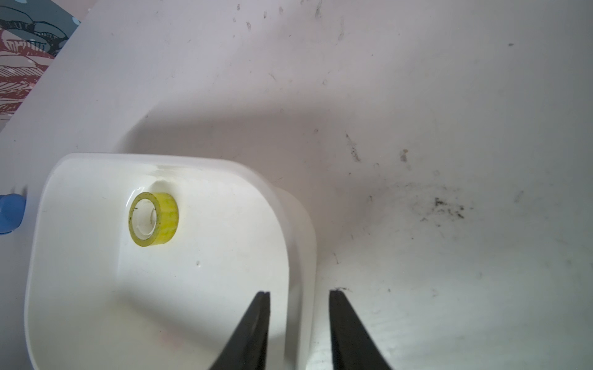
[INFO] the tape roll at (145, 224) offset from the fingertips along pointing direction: 4.1 in.
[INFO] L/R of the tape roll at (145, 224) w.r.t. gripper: Left.
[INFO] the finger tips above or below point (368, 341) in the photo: Above.
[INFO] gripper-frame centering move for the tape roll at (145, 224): Left 6.0 in, down 1.6 in.
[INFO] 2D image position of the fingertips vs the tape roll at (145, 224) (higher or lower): Lower.
